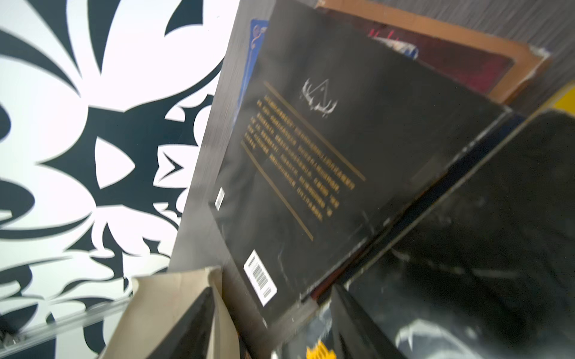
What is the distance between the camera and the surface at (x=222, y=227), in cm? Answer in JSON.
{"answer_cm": 22.6}

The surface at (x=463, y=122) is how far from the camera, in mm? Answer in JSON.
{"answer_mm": 75}

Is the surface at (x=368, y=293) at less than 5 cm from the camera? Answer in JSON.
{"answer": false}

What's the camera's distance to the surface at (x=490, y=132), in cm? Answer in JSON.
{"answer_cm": 7.0}

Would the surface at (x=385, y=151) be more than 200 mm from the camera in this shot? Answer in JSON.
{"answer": false}

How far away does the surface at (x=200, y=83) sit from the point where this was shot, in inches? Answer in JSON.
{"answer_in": 14.5}

